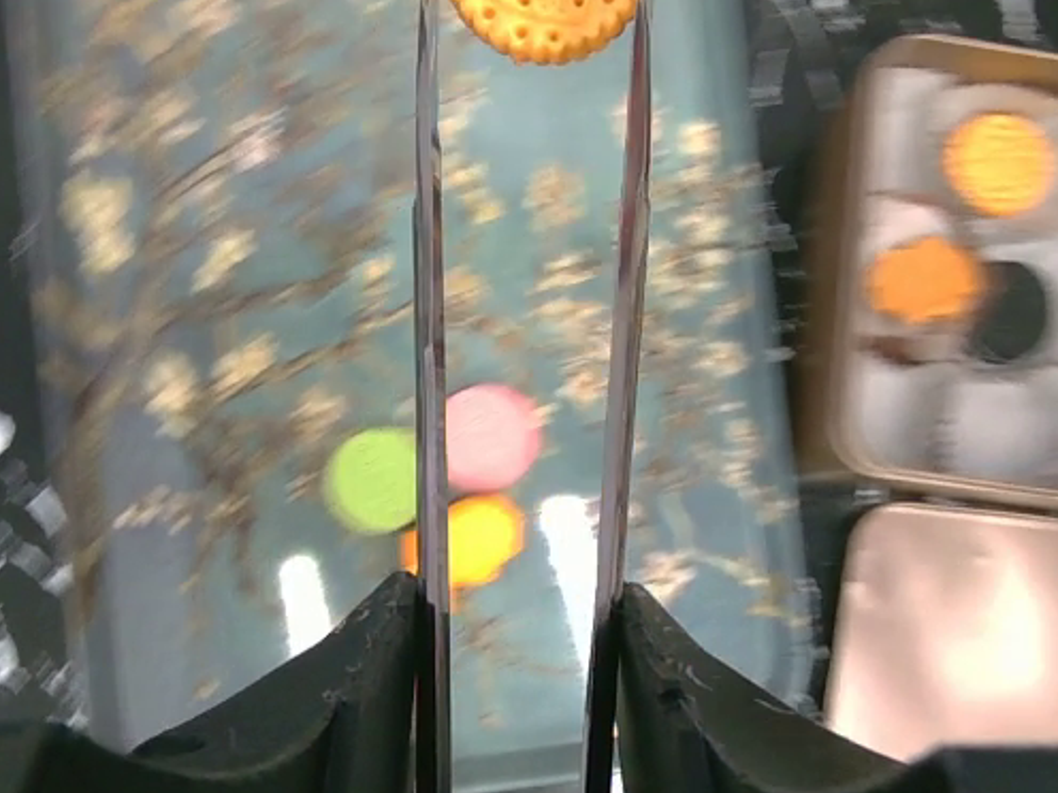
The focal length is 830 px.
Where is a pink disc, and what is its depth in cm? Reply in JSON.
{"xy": [493, 421], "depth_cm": 36.1}
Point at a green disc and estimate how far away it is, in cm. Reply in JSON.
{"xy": [370, 474], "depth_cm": 35.3}
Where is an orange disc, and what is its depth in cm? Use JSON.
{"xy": [544, 15], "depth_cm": 14.3}
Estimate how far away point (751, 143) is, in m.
0.386
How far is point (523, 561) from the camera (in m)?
0.366
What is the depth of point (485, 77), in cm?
37.3
